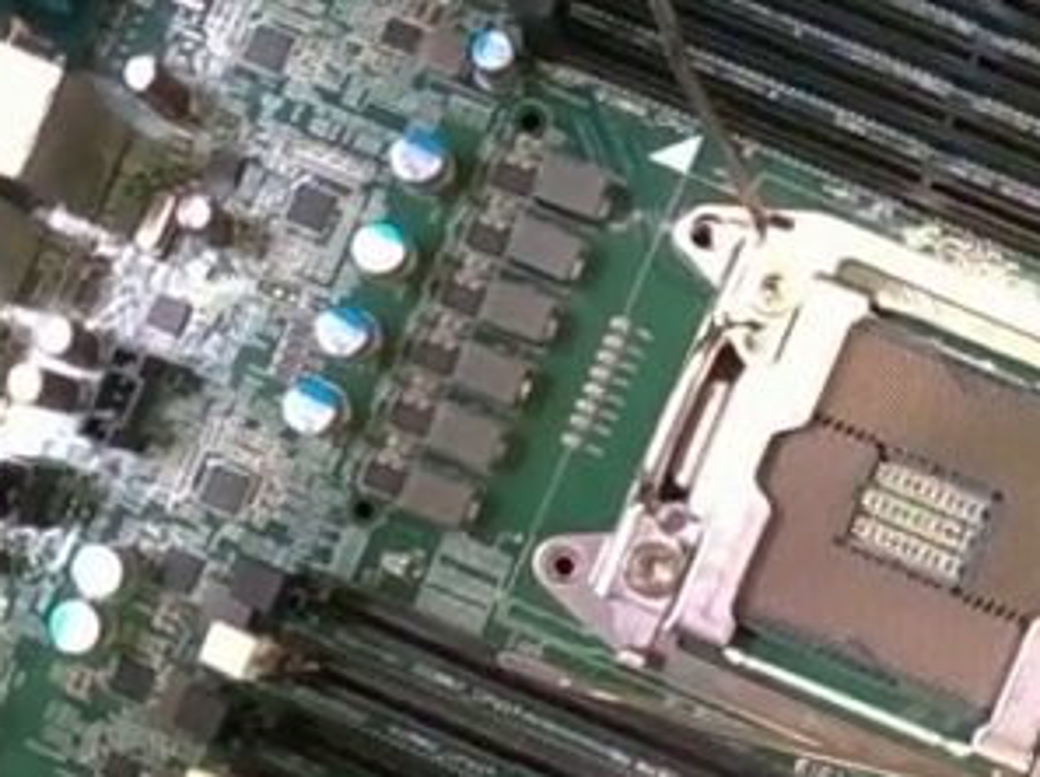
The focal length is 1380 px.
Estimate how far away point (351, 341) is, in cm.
20.9
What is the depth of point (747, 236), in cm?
21.0
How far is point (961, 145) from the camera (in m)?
0.209
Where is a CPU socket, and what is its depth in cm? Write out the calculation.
Location: (926, 491)
Opposite edges: (809, 757), (1022, 281)
Size in the image = √((1022 - 809)² + (757 - 281)²) = 521 px
Real size ≈ 8.1 cm
Distance = focal length × real size / size in the image = 1380 × 8.1 / 521 = 21.5 cm
